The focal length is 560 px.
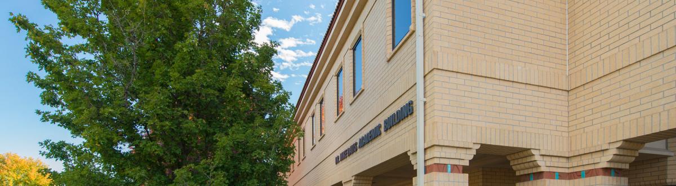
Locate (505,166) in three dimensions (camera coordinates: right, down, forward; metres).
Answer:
(3.56, 1.57, 11.94)

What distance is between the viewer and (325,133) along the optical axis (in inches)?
703

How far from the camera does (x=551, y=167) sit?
328 inches

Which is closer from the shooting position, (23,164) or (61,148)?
(61,148)

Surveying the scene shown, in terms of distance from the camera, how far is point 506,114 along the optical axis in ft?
27.7

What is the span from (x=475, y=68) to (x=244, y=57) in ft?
19.5

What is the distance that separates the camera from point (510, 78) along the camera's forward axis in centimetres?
852

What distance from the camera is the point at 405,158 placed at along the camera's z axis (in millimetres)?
10148

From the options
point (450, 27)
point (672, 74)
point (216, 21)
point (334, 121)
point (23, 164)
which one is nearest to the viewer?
point (672, 74)

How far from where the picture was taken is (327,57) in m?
17.4

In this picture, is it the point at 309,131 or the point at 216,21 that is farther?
the point at 309,131

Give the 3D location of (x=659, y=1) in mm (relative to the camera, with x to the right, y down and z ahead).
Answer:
(4121, -1174, 7180)

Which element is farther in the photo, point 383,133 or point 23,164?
point 23,164

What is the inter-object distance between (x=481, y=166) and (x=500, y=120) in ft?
11.9

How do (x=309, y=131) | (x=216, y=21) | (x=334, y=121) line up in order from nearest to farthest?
(x=216, y=21)
(x=334, y=121)
(x=309, y=131)

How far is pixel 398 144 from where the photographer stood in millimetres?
9672

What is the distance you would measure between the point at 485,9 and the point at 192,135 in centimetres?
685

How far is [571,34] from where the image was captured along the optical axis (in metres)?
8.90

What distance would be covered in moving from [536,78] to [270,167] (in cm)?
617

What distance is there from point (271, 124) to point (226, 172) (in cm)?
166

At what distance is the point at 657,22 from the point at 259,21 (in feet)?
29.9

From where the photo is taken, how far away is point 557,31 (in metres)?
8.93

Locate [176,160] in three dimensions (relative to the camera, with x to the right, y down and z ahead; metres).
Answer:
(-3.60, 1.51, 12.49)
